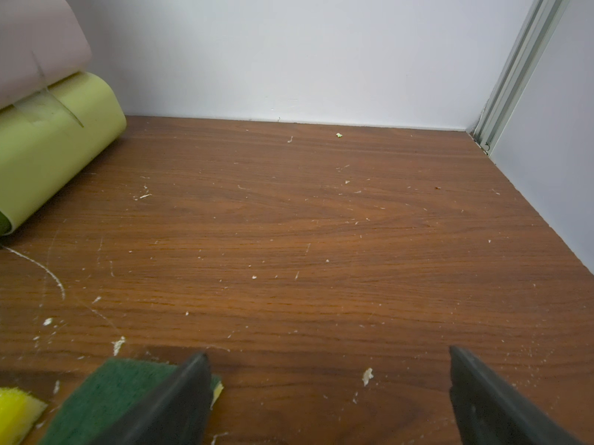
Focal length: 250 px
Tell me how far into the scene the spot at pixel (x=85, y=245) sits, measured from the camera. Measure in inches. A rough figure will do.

Around 10 inches.

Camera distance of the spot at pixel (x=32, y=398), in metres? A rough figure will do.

Around 0.17 metres.

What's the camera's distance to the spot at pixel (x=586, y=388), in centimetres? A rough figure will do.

Around 16 centimetres.

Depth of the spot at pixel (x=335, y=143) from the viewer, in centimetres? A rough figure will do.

Around 41 centimetres.

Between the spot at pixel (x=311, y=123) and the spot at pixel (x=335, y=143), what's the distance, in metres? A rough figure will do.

Around 0.08 metres.

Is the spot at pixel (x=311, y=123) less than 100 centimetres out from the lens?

Yes.

